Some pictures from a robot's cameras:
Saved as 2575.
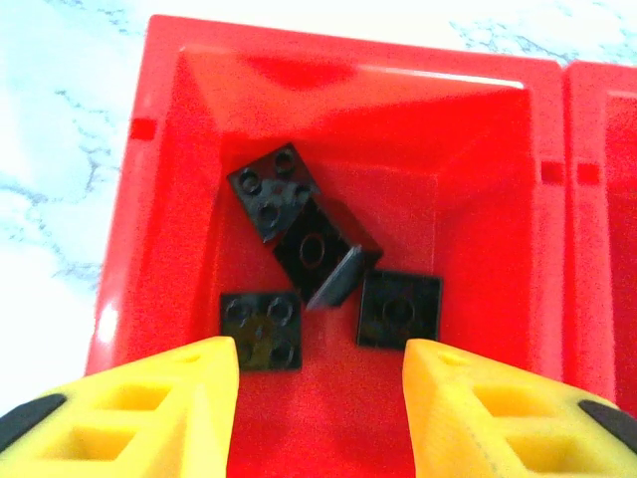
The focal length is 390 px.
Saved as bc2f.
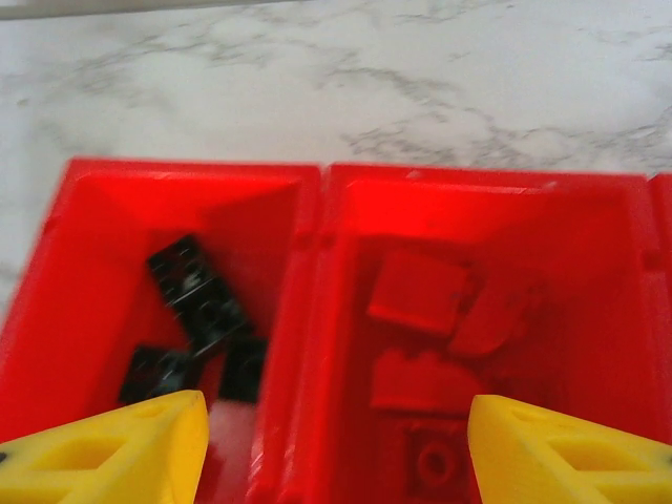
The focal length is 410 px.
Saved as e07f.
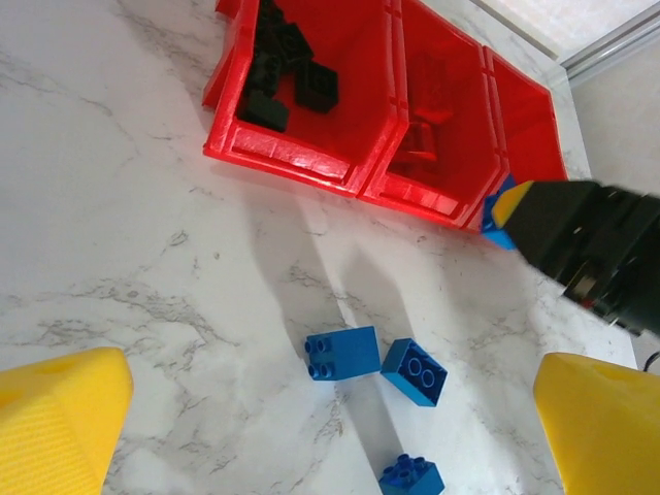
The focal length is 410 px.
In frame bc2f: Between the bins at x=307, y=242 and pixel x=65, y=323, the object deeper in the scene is pixel x=65, y=323.
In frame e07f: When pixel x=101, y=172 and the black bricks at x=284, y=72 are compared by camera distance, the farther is the black bricks at x=284, y=72.
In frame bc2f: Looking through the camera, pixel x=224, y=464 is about 20.0 cm away.
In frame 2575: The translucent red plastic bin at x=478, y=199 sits 14.0 cm from the camera.
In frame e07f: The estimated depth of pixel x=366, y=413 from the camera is 30.2 cm.
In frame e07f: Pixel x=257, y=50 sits 30.8 cm from the camera.
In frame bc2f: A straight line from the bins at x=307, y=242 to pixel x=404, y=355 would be 7.1 cm long.
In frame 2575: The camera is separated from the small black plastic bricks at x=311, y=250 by 15.2 cm.
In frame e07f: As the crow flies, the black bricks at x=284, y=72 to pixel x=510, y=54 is 45.0 cm.
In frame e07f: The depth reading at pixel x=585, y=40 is 70.6 cm.
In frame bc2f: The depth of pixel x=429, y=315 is 18.4 cm.
